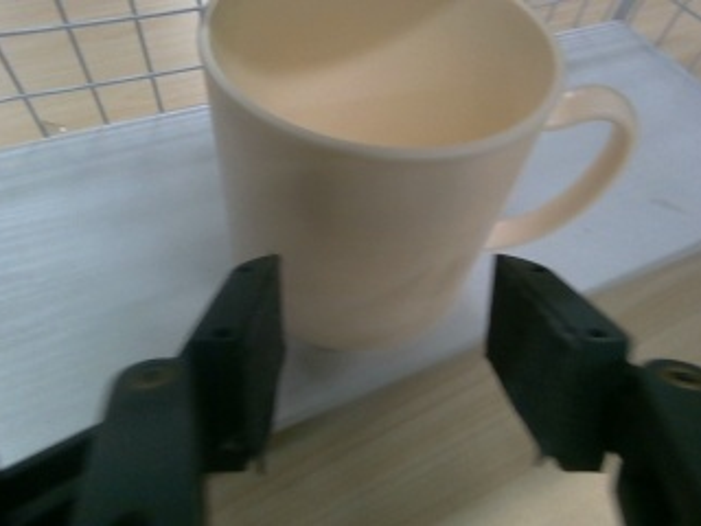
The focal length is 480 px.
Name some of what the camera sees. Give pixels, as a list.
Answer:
- mug (380, 165)

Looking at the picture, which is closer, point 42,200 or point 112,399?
point 112,399

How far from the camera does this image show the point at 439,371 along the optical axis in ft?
0.584

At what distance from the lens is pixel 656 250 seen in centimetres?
20.4

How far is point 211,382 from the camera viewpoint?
7.1 cm

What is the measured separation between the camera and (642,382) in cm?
6.7

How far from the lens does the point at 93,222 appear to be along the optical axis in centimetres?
18.2

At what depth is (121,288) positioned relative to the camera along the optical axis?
0.168 meters

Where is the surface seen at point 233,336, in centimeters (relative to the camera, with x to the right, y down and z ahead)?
(-1.8, 1.1, 7.1)

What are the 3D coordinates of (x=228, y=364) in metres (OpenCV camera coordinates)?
(-0.018, 0.015, 0.070)

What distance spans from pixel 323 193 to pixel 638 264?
0.160 metres

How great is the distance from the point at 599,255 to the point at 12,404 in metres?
0.220

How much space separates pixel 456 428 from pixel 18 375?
145 mm

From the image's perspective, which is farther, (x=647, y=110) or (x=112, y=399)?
(x=647, y=110)

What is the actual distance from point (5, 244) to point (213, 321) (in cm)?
14.5

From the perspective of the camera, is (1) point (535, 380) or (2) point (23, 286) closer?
(1) point (535, 380)

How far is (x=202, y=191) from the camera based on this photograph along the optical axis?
0.196 metres

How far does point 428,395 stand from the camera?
17.2 cm
